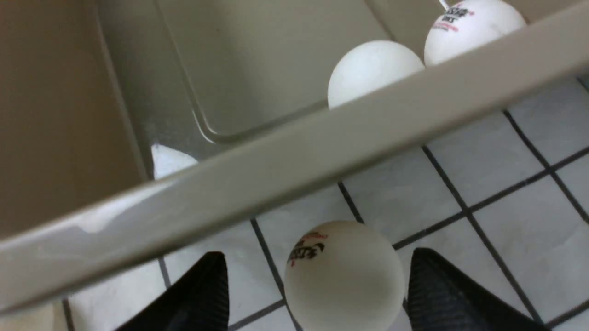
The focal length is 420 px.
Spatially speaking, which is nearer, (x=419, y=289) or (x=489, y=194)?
(x=419, y=289)

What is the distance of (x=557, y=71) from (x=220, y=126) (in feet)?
0.43

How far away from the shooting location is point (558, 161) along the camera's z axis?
0.17 metres

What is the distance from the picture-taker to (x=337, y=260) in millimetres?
128

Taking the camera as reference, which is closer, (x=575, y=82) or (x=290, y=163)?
(x=290, y=163)

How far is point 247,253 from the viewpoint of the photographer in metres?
0.16

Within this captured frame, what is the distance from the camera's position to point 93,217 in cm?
7.9

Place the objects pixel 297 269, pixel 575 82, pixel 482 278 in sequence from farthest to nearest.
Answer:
1. pixel 575 82
2. pixel 482 278
3. pixel 297 269

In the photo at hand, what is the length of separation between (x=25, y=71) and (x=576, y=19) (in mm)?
156

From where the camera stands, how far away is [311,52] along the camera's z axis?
0.643 feet

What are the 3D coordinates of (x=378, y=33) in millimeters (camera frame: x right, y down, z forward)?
(36, -66, 198)

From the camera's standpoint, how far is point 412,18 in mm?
200

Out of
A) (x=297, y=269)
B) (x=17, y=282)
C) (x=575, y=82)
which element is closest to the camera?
(x=17, y=282)

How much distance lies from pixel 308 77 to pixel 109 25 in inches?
4.15

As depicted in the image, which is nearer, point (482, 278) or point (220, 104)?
point (482, 278)

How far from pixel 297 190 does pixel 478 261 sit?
10.8 cm

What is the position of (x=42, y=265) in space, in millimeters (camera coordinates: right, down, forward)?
(-47, 17, 76)

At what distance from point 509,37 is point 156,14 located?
0.579 feet

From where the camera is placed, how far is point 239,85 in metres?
0.19

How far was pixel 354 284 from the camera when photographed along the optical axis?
127mm

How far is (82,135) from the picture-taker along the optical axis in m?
0.15

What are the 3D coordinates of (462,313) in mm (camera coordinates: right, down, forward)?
(31, 28, 83)
